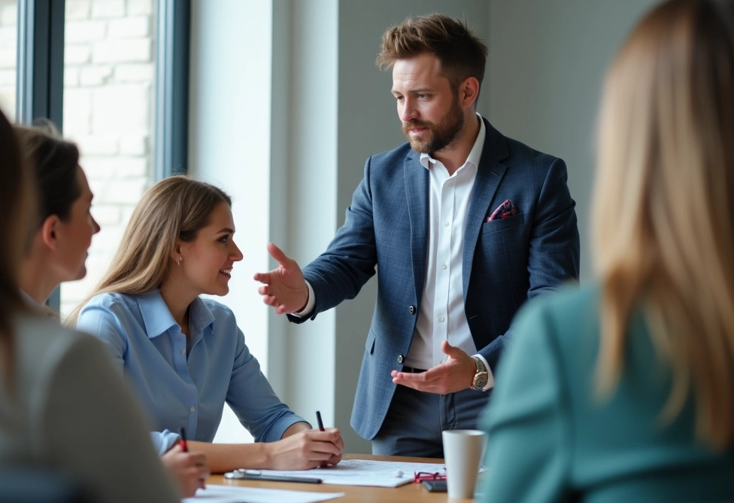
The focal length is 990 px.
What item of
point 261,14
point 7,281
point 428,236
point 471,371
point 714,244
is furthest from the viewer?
point 261,14

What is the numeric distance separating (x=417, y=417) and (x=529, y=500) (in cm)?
192

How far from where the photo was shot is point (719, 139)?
2.97ft

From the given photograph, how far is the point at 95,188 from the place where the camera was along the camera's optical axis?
3583 mm

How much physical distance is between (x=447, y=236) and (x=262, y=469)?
1.04 meters

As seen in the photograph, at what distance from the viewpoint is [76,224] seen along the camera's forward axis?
1.86m

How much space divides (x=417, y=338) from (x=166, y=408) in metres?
0.83

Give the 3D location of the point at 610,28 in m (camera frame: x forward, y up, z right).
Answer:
(4.71, 1.05, 1.15)

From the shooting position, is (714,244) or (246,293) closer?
(714,244)

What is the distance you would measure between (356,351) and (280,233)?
0.56m

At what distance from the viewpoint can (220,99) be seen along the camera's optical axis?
3860 millimetres

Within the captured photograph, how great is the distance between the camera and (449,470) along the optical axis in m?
1.86

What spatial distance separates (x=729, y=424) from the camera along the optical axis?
2.80 ft

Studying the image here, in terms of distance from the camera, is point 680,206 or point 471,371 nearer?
point 680,206

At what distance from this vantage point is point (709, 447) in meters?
0.87

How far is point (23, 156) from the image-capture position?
1.13m

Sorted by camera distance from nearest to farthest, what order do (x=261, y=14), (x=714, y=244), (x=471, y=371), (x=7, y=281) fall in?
(x=714, y=244) → (x=7, y=281) → (x=471, y=371) → (x=261, y=14)

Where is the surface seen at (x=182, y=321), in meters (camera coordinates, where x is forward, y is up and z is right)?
(2.56, -0.18, -0.48)

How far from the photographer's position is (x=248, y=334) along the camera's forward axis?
12.5ft

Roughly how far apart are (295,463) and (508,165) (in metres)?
1.24

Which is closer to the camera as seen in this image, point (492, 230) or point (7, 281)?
point (7, 281)

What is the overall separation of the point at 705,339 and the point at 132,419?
563mm

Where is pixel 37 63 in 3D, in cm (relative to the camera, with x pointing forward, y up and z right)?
(313, 60, -105)
